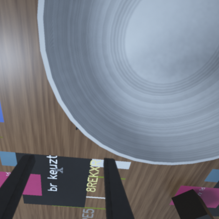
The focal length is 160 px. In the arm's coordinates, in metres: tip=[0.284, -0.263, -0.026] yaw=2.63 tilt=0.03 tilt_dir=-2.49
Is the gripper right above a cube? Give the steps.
Cube: at (191, 206)
Spot straight below the gripper: (76, 117)
Gap right in the image ~ 0.156 m
Gap up in the image ~ -0.159 m
Image right, in the arm's axes = (cos(yaw), sin(yaw)) = (cos(2.63), sin(2.63)) = (-0.872, 0.490)
Image up, in the arm's axes = (-sin(yaw), cos(yaw)) = (-0.490, -0.872)
Move = gap right * image right + gap up * image up = 0.156 * (-0.872, 0.490) + (-0.159) * (-0.490, -0.872) = (-0.058, 0.215) m
New position = tip + move = (0.284, -0.263) + (-0.058, 0.215) = (0.226, -0.048) m
Length of the move = sqrt((-0.058)**2 + 0.215**2) = 0.223 m
Lined up (within 0.02 m)? 0.223 >= 0.02, so no
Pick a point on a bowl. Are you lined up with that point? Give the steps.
Bowl: at (148, 71)
Spot straight below the gripper: (76, 117)
Gap right in the image ~ 0.061 m
Gap up in the image ~ 0.024 m
Image right, in the arm's axes = (cos(yaw), sin(yaw)) = (cos(2.63), sin(2.63)) = (-0.872, 0.490)
Image up, in the arm's axes = (-sin(yaw), cos(yaw)) = (-0.490, -0.872)
Move = gap right * image right + gap up * image up = 0.061 * (-0.872, 0.490) + 0.024 * (-0.490, -0.872) = (-0.065, 0.009) m
New position = tip + move = (0.284, -0.263) + (-0.065, 0.009) = (0.219, -0.254) m
Length of the move = sqrt((-0.065)**2 + 0.009**2) = 0.066 m
Lined up (within 0.02 m)? 0.066 >= 0.02, so no
